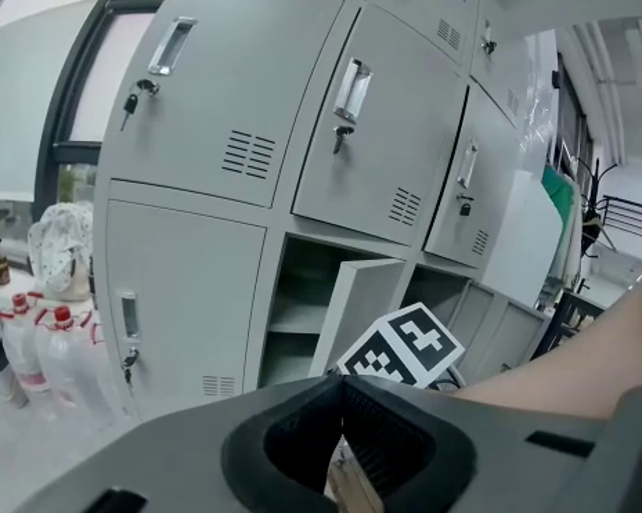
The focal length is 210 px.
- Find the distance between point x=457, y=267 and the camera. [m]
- 0.480 metres
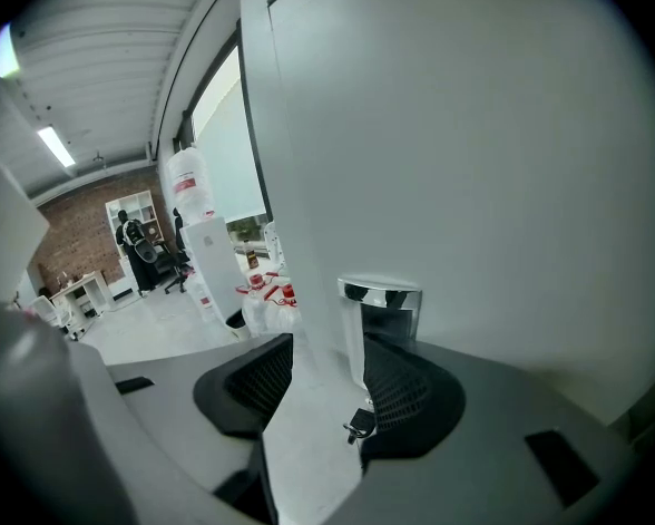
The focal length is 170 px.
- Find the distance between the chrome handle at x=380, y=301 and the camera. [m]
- 0.081 metres
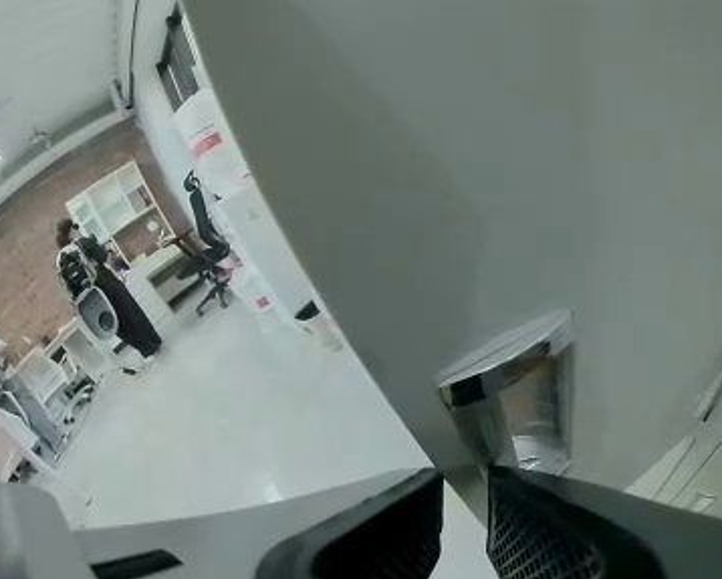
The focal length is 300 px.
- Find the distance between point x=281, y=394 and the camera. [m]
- 1.517 metres
